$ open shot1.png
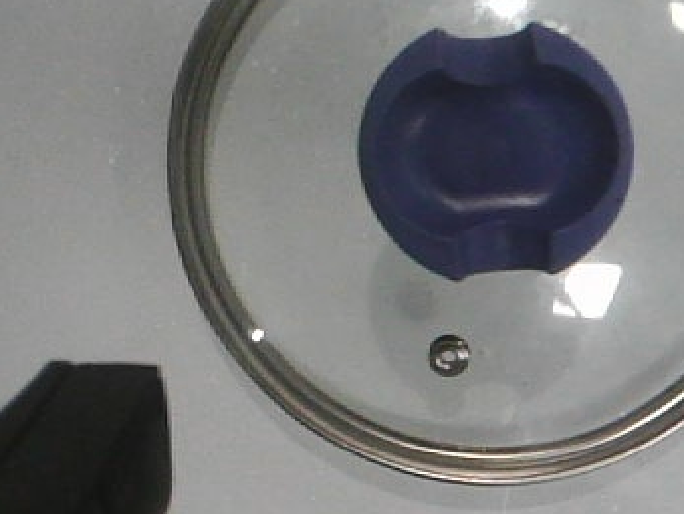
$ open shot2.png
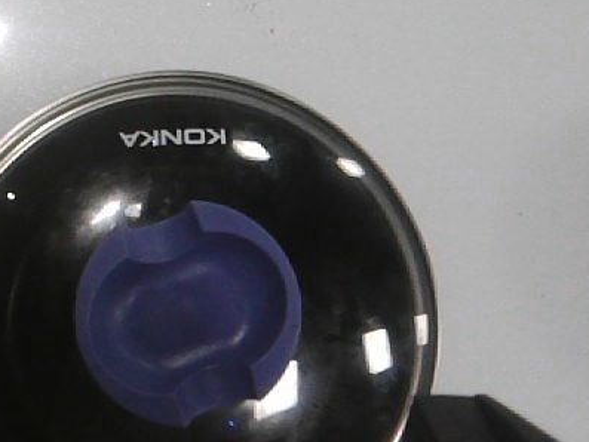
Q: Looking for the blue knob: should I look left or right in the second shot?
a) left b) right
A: a
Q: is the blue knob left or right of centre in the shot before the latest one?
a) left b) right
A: b
